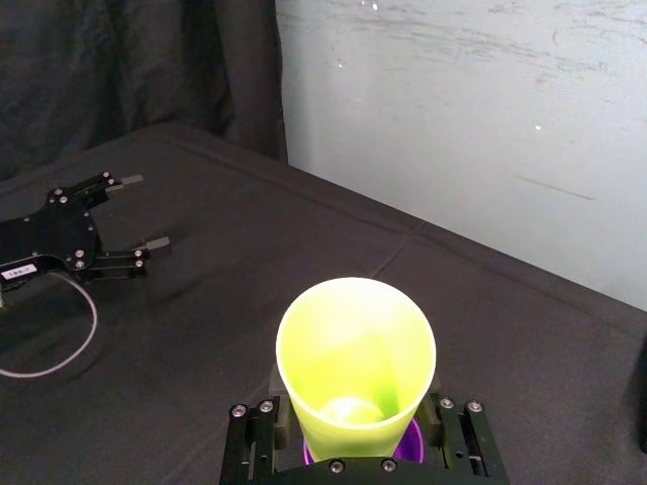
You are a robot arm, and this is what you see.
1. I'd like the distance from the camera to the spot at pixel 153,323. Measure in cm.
Around 40.5 cm.
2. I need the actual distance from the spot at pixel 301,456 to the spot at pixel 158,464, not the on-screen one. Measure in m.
Around 0.110 m.
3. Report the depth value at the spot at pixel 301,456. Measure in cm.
Around 29.4 cm.
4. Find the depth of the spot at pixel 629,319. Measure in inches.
Around 15.1 in.
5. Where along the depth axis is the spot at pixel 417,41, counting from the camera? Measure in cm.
Around 67.7 cm.
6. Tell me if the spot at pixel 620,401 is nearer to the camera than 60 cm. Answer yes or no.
Yes.
